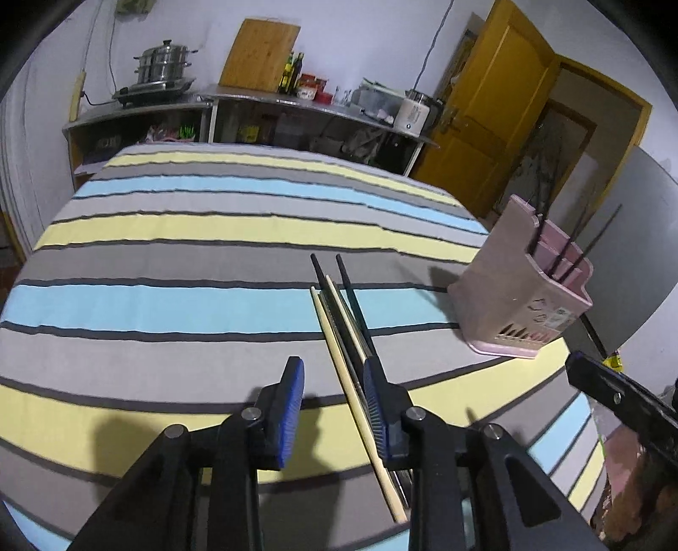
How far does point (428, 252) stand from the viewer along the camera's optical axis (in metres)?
0.336

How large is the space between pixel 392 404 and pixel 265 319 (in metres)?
0.133

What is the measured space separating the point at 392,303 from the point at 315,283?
0.249 ft

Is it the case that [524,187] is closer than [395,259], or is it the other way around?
[395,259]

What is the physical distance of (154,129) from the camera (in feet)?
2.449

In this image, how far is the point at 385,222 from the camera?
0.351 m

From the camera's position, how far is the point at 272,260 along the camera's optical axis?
0.236 metres

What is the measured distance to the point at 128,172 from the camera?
265mm

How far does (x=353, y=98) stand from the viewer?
3.963ft

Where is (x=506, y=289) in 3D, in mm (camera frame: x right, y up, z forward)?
(160, 7, 207)

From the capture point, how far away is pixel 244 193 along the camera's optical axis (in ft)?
0.983

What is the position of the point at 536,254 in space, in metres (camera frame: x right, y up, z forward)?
(0.202, 0.042, 0.202)

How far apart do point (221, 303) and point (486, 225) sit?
3.378 meters

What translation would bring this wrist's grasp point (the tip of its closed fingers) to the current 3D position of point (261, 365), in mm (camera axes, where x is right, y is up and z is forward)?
(-50, -12, 38)

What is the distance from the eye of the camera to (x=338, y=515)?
115 mm

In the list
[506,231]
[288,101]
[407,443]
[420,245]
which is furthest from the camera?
[288,101]

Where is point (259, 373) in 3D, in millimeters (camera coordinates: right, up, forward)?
(-51, -52, 164)

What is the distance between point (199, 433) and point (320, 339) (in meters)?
0.136

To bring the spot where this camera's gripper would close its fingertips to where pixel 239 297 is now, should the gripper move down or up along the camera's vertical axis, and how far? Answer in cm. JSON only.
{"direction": "up", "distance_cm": 3.4}

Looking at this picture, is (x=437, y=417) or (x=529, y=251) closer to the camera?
(x=437, y=417)

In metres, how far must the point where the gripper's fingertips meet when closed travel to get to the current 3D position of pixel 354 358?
0.064

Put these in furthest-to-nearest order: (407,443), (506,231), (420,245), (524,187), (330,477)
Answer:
(524,187)
(420,245)
(506,231)
(330,477)
(407,443)

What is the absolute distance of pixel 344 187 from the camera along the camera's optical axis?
0.390 m

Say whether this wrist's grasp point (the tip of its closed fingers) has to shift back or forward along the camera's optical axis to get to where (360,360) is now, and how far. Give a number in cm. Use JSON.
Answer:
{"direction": "forward", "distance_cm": 5.9}

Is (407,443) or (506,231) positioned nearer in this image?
(407,443)

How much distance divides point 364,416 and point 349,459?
3.2cm

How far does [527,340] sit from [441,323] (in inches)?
4.60
